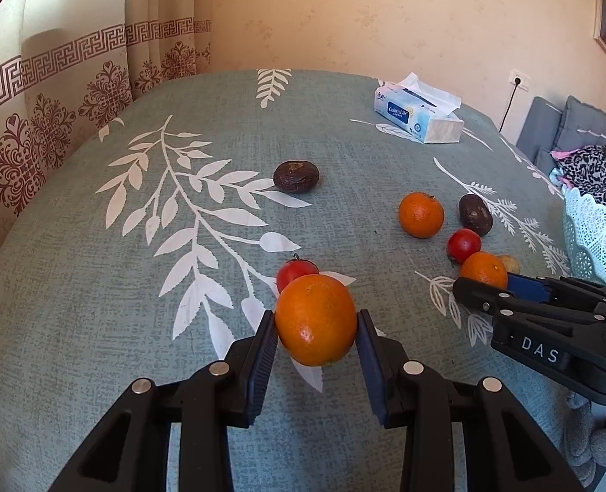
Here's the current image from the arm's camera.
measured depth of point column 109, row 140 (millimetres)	269
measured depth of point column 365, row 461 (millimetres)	97
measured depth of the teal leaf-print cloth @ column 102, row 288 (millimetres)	147
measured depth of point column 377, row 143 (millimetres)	304
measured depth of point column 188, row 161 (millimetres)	248
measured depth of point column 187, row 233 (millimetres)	189
